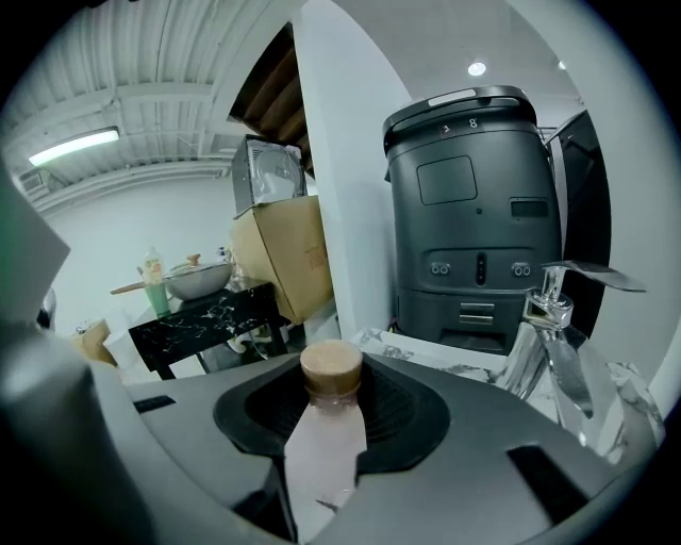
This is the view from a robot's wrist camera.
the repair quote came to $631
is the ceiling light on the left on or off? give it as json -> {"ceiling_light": "on"}
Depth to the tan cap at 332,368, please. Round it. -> Estimated at 8 centimetres.
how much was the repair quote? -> the repair quote was $631.
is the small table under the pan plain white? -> no, it's black with white marbling
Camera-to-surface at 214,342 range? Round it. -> 43 centimetres, roughly.
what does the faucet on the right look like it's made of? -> shiny chrome metal
